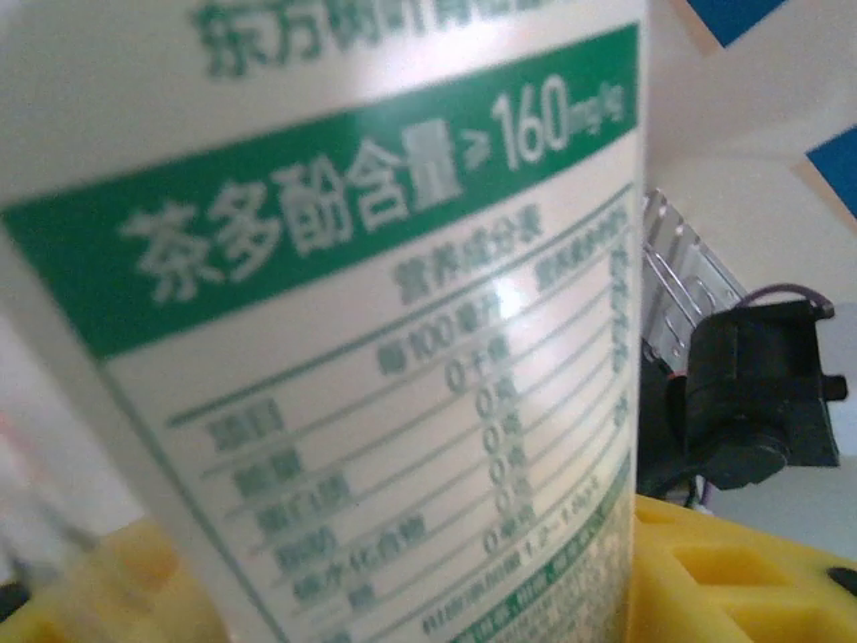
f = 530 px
To point straight at the green-labelled bottle at [376, 336], the robot's hand shifts in its camera picture up.
From the viewpoint of this photo, the green-labelled bottle at [376, 336] is 1.9 inches away.
